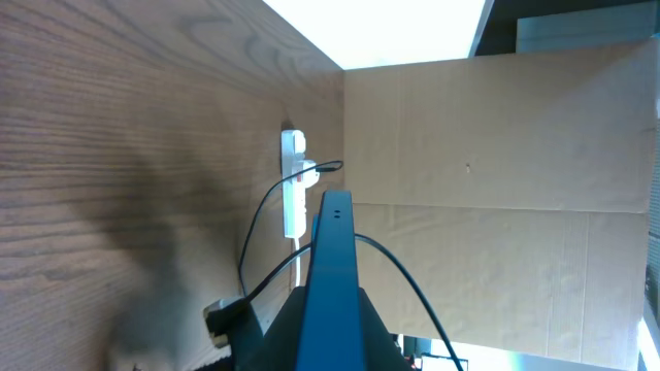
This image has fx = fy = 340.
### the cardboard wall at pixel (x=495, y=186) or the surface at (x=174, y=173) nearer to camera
The surface at (x=174, y=173) is nearer.

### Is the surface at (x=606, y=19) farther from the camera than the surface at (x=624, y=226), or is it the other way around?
The more distant is the surface at (x=606, y=19).

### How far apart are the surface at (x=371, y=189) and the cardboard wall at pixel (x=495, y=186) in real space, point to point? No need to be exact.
approx 34 cm

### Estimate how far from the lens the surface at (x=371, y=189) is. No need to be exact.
100 cm from the camera.

